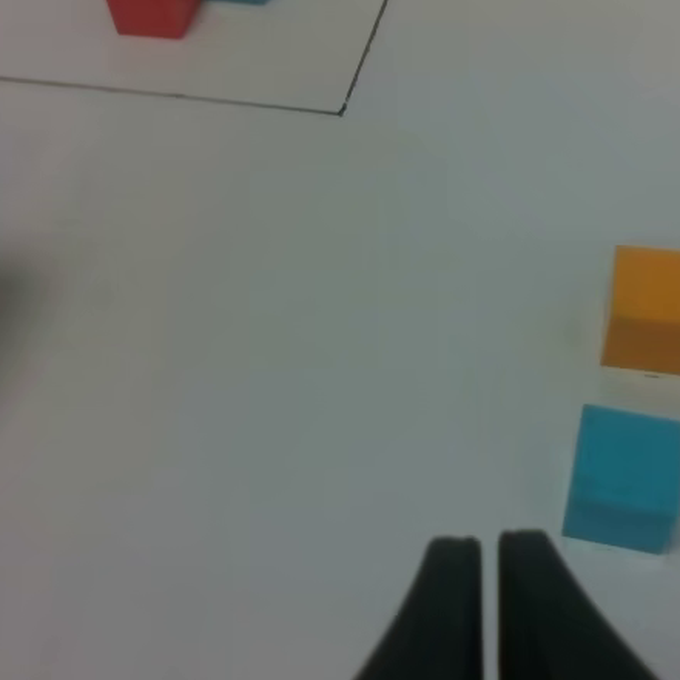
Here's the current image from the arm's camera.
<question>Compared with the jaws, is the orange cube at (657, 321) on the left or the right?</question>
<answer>right</answer>
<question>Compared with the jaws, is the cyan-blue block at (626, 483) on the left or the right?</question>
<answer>right</answer>
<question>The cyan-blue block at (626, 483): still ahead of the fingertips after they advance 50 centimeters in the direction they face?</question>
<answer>no</answer>
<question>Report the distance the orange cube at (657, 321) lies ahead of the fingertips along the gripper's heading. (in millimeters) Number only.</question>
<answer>269</answer>
